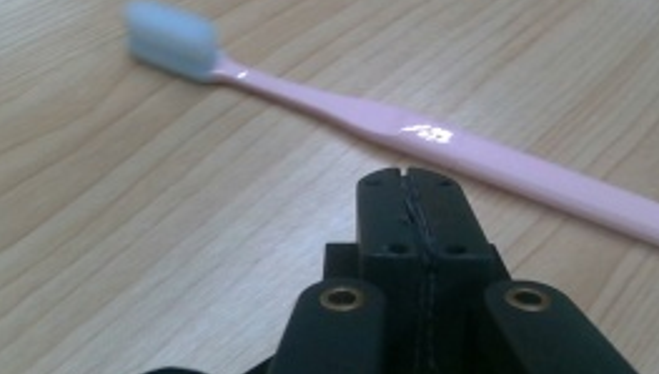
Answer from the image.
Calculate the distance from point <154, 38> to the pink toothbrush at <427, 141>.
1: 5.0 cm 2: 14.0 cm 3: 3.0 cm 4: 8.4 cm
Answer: 4
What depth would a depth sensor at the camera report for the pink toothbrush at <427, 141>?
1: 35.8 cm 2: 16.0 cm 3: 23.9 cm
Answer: 2
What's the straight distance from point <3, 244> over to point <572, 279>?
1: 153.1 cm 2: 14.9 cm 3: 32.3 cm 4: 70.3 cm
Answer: 2
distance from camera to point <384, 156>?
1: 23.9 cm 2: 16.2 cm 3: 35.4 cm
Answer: 2
